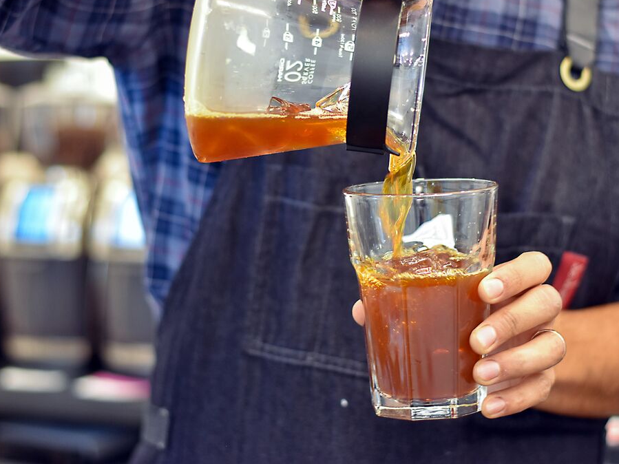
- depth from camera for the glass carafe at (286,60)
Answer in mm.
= 714
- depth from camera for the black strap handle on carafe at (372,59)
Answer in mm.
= 690
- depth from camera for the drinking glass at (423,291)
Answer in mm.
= 743
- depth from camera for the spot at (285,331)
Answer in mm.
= 879
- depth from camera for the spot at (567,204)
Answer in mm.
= 921
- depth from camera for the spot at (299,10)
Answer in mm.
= 721
